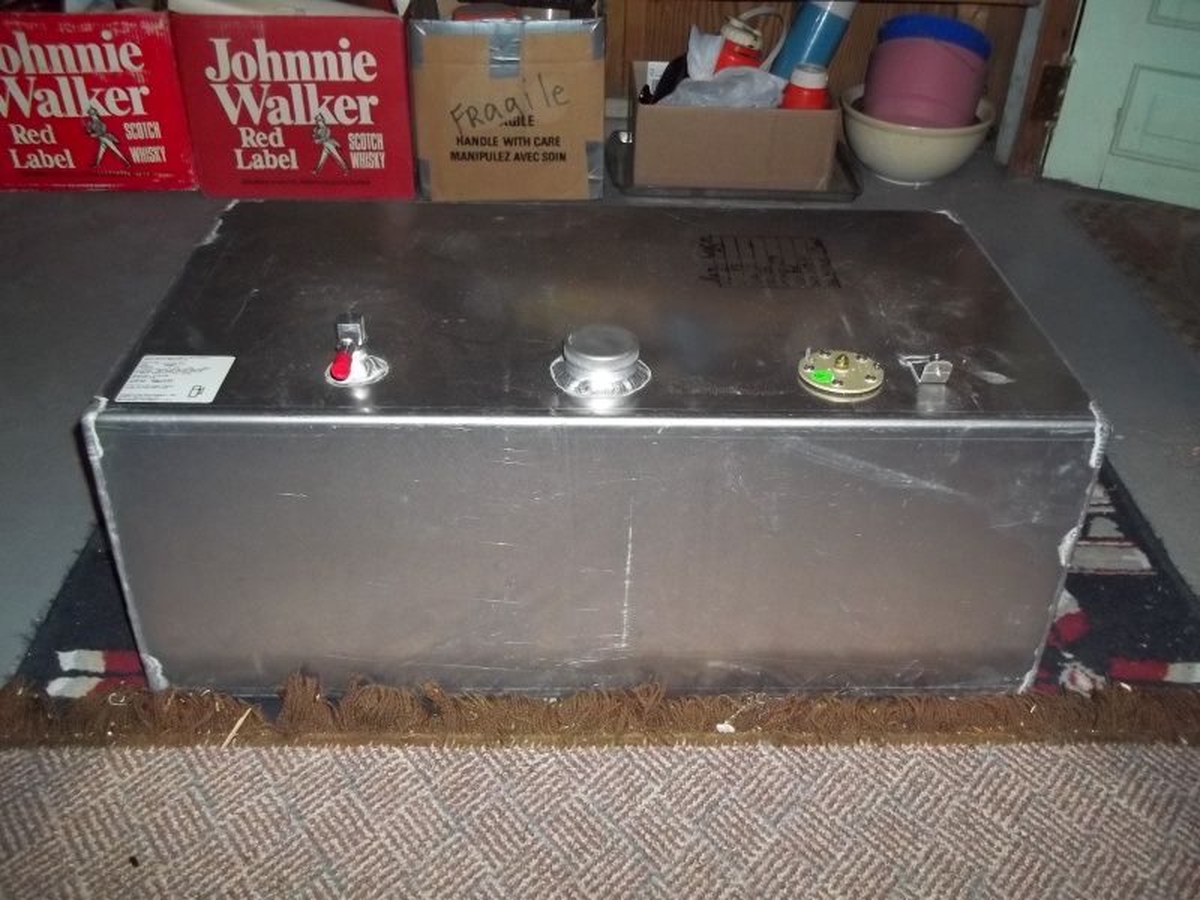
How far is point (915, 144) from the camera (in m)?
2.130
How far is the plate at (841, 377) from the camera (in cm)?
91.9
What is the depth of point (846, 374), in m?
0.907
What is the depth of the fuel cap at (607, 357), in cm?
92.1
